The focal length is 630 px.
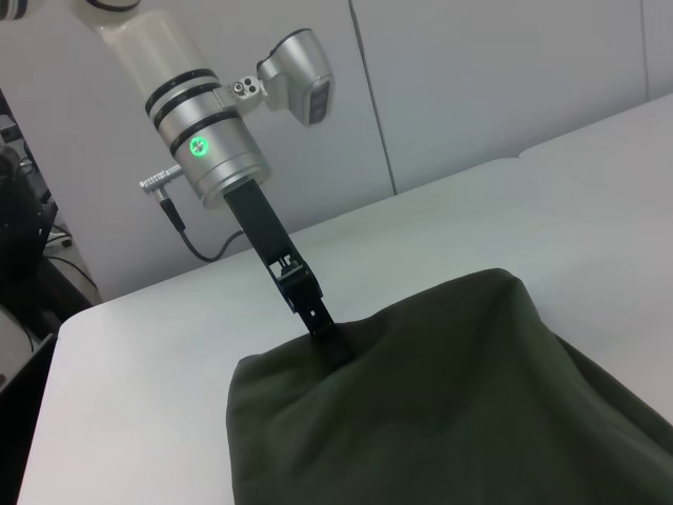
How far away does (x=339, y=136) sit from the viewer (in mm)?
820

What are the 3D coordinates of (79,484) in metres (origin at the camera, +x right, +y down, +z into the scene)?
(-0.193, 0.168, 0.472)

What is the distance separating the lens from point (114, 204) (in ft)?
2.571

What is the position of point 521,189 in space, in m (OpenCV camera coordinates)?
(0.208, -0.076, 0.746)

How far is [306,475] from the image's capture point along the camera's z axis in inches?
15.82

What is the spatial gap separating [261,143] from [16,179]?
0.934m

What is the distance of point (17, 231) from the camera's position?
1512 millimetres

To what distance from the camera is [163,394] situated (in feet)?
1.818

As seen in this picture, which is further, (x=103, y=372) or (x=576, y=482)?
(x=103, y=372)

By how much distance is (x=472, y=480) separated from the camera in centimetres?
36.6

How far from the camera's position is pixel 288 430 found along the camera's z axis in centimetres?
44.6

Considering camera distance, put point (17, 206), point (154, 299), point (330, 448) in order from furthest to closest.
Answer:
1. point (17, 206)
2. point (154, 299)
3. point (330, 448)

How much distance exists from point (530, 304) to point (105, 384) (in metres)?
0.388

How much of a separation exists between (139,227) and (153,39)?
433mm

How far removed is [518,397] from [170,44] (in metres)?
0.316

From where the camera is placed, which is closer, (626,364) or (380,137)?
(626,364)

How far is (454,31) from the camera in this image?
0.813 meters

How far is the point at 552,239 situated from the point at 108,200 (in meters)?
0.516

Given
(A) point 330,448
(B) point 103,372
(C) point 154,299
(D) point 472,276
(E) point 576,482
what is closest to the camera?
(E) point 576,482

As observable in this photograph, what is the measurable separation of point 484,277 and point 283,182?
37.0cm

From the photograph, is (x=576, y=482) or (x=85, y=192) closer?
(x=576, y=482)

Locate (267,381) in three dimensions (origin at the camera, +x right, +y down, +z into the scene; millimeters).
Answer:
(-60, 101, 511)

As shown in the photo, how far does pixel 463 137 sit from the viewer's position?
0.863 meters
